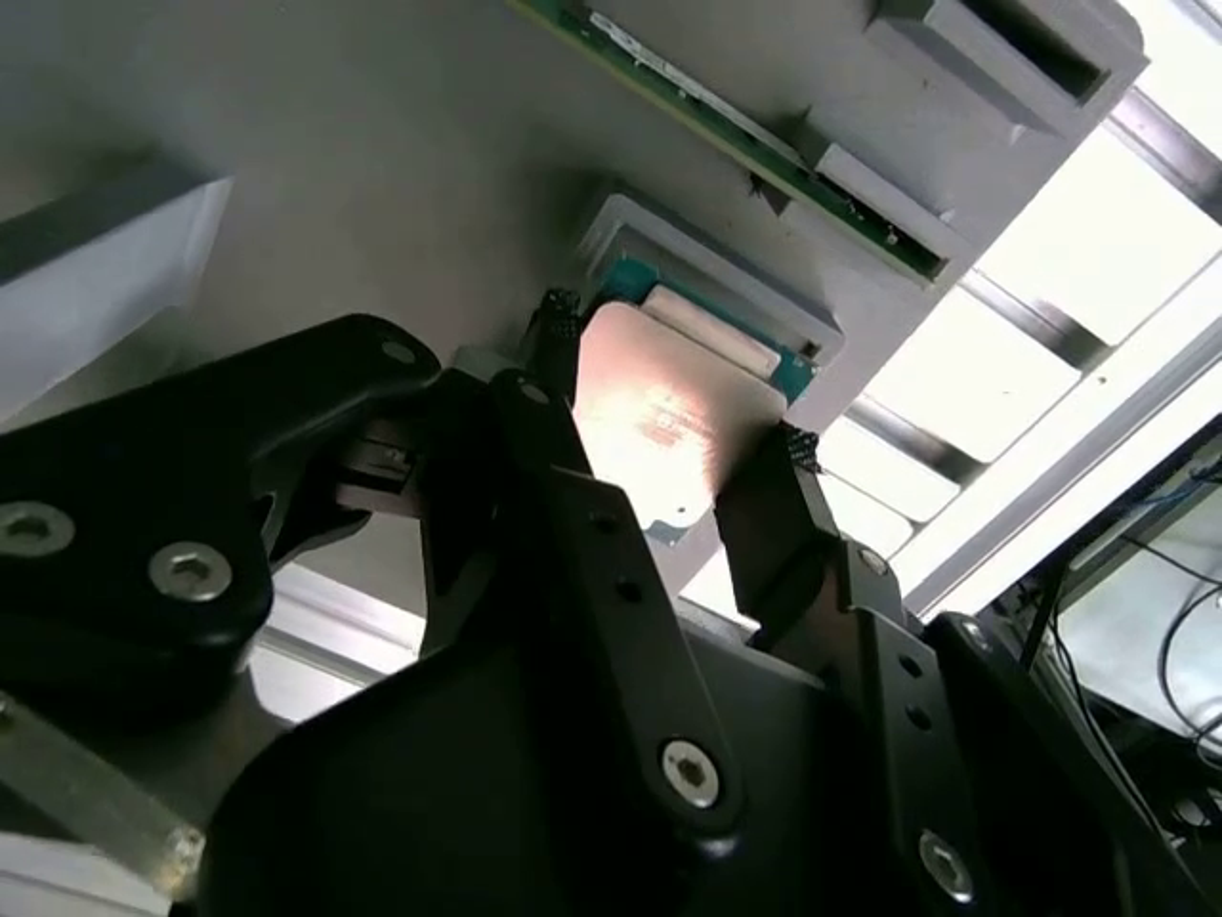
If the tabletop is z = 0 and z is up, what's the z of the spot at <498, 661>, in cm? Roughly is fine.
11 cm.
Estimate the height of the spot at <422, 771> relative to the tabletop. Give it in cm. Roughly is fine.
12 cm.
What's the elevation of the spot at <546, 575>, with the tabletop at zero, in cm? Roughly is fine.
10 cm.
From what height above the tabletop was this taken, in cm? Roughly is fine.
16 cm.
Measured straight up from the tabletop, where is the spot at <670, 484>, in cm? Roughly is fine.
4 cm.
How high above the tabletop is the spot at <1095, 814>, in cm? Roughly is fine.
11 cm.
